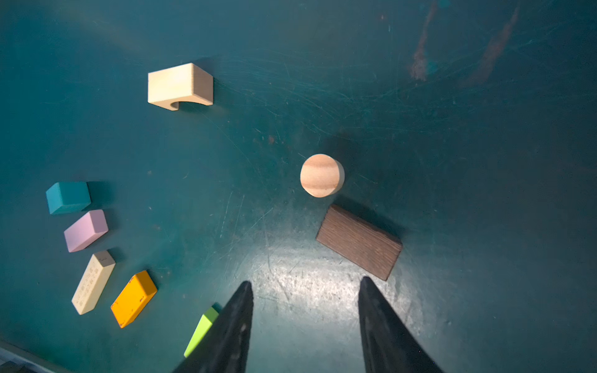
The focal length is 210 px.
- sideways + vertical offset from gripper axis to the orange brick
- 17.9 cm left / 13.2 cm down.
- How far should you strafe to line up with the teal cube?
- 29.8 cm left.
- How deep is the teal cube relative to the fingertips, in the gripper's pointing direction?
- Approximately 16.9 cm.
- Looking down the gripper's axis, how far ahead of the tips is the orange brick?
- Approximately 9.5 cm.
